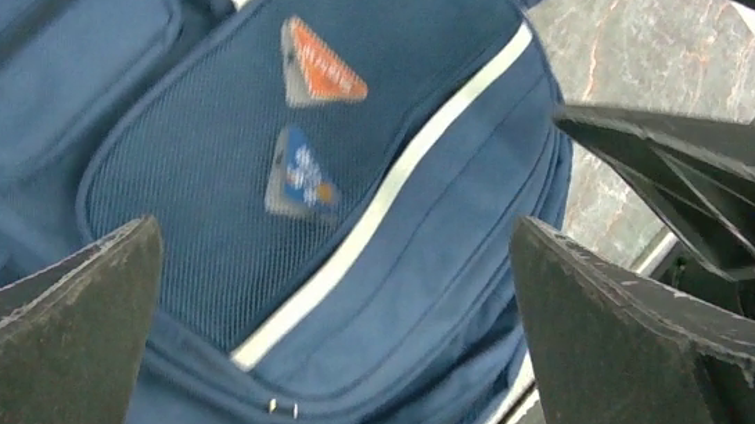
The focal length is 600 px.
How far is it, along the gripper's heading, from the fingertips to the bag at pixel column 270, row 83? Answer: Around 12.0 centimetres.
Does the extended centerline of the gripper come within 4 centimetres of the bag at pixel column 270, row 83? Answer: No.
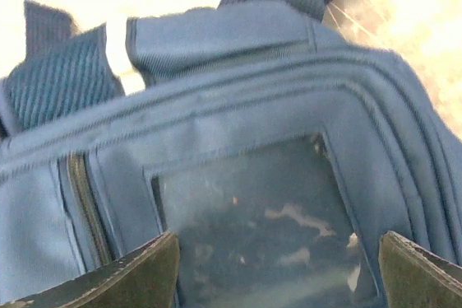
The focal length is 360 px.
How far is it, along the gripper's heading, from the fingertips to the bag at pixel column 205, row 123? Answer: Around 4.6 centimetres.
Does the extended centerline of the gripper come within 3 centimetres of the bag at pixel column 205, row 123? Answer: No.
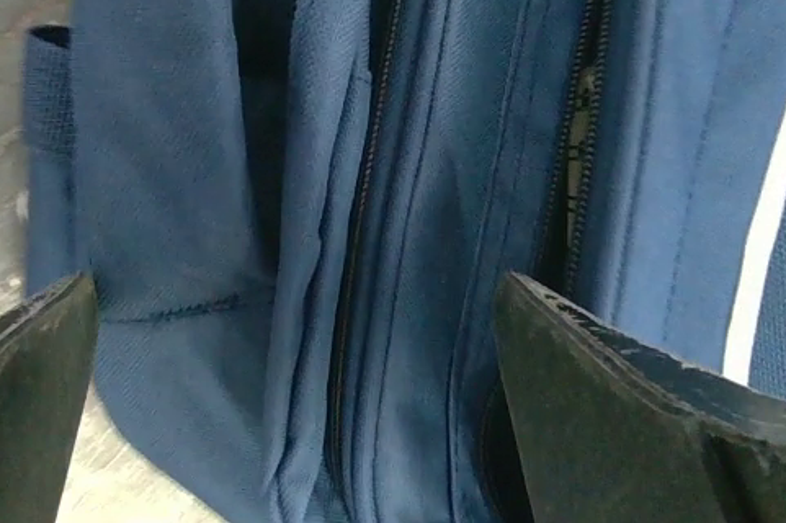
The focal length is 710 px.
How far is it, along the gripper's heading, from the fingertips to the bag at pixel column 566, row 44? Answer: Around 3.0 centimetres.
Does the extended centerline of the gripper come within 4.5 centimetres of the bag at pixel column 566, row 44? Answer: No.
